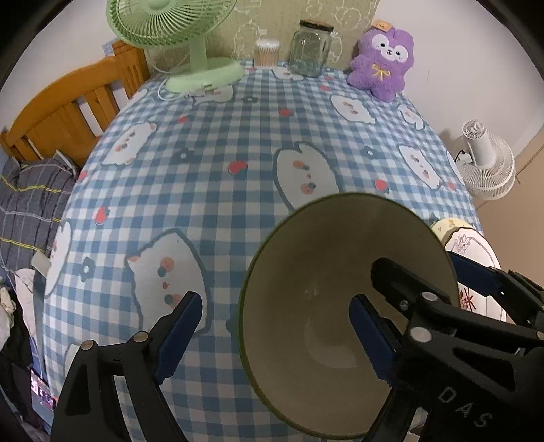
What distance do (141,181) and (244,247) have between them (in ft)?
0.522

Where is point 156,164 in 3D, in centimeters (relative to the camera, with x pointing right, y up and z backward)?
(-15.1, 9.3, -22.5)

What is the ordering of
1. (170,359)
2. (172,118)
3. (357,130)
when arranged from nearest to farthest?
(170,359), (172,118), (357,130)

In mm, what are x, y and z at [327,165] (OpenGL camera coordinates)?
(67, 91, -248)

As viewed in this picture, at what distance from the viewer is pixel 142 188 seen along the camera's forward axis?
0.687 feet

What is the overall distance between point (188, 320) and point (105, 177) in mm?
257

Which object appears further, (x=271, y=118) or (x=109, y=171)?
(x=271, y=118)

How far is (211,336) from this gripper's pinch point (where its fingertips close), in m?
0.080

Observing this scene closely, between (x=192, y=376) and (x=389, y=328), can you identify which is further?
(x=192, y=376)

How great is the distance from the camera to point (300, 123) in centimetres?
27.9

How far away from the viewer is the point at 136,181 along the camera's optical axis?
0.213m

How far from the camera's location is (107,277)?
0.541ft

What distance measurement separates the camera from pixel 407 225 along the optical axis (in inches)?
4.14

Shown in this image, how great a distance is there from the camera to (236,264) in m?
0.188

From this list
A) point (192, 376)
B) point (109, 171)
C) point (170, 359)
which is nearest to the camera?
point (170, 359)

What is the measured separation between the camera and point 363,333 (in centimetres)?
8.4

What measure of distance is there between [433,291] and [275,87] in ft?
1.342

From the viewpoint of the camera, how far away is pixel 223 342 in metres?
0.159

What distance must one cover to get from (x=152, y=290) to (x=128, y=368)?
13.6 centimetres

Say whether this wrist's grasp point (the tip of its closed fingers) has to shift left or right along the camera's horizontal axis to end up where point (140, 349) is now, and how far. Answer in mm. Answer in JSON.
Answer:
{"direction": "left", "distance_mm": 51}

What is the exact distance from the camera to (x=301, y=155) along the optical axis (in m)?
0.250

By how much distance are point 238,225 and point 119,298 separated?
5.71 inches

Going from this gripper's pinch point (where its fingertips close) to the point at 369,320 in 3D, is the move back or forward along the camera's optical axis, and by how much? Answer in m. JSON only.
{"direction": "back", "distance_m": 0.050}

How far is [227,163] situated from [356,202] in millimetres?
176

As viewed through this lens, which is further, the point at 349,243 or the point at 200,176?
the point at 200,176

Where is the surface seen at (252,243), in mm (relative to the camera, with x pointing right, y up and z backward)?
(-21, -5, -197)

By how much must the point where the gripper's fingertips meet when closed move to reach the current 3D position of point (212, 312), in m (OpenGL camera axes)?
(-0.054, -0.030, -0.038)
